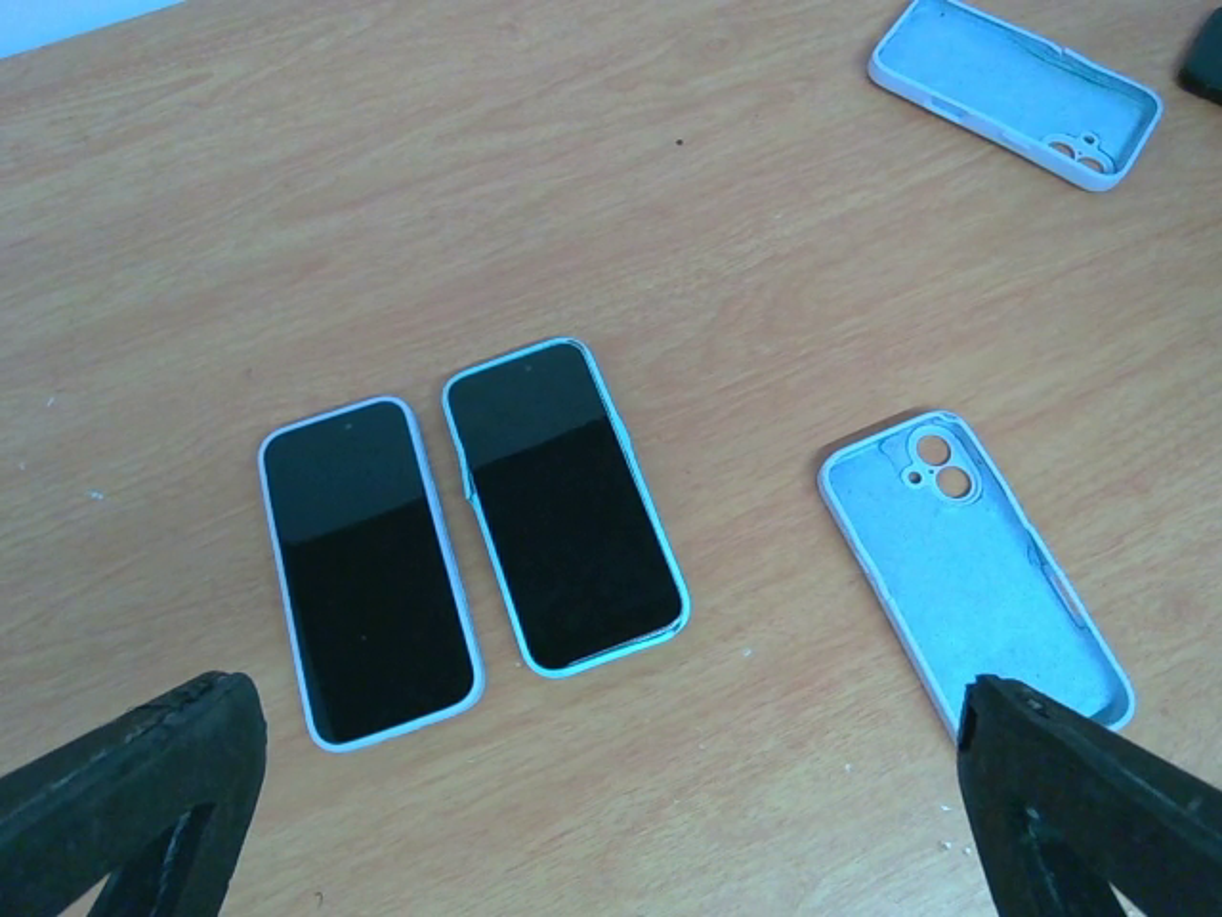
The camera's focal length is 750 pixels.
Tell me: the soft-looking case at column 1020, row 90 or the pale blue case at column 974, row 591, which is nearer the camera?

the pale blue case

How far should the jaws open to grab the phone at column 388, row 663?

about 7.6 cm

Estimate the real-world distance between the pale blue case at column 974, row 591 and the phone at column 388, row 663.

about 25.8 cm

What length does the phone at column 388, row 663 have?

about 15.1 cm

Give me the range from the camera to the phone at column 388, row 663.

about 31.6 cm

